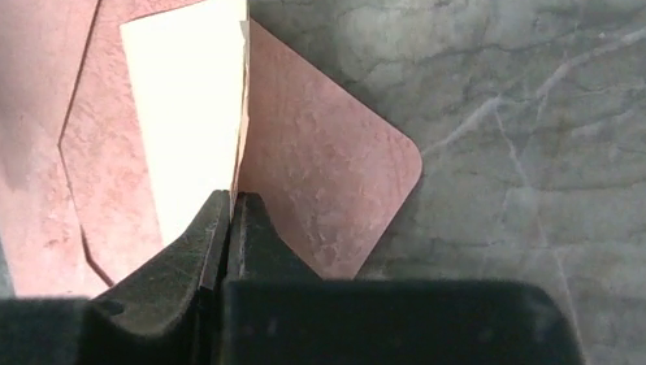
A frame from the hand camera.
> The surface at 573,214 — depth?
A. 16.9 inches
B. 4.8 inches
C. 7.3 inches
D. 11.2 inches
B.
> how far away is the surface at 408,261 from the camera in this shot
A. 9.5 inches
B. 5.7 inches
B.
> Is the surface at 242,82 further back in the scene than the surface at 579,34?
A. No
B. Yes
B.
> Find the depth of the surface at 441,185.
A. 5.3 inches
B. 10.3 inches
A.
